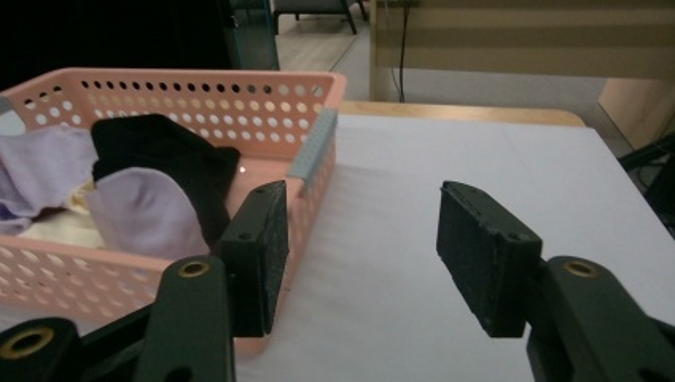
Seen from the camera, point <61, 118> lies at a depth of 0.335m.
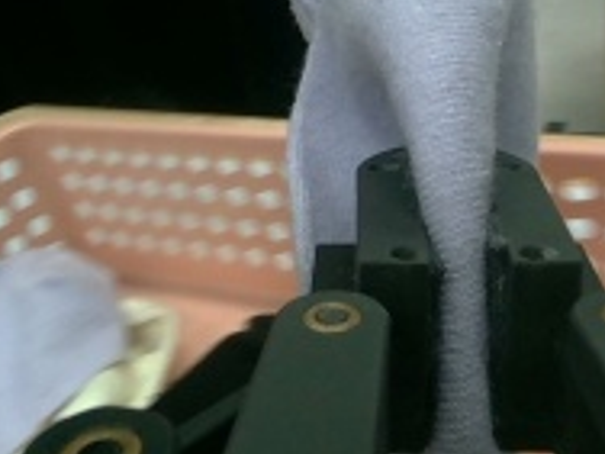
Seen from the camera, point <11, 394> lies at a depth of 0.270m.
